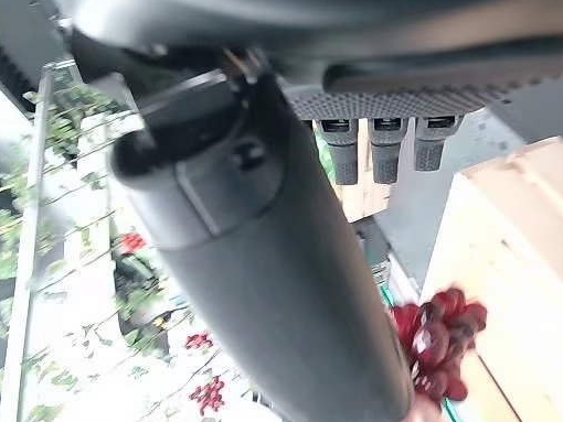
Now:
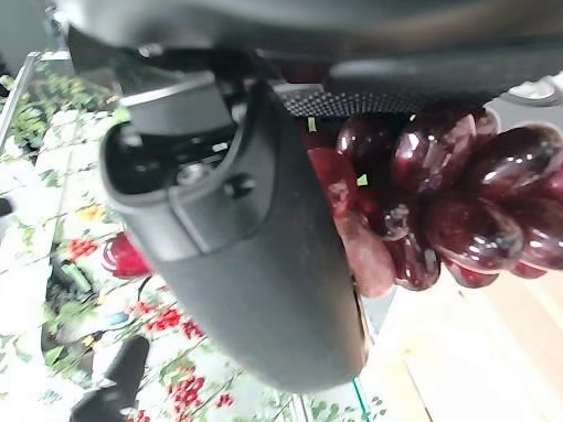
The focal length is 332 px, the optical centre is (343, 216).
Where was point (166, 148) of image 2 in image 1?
on the gripper
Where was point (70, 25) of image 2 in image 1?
on the gripper
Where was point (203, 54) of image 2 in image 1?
on the gripper
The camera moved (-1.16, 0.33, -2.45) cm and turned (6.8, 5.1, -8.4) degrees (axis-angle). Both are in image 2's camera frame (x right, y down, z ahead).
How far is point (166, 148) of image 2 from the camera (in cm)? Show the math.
In image 1: it moves with the camera, so can't triangulate
Depth by eye: about 5.4 cm
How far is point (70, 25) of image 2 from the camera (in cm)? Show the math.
In image 1: it moves with the camera, so can't triangulate
Depth by eye: about 4.9 cm
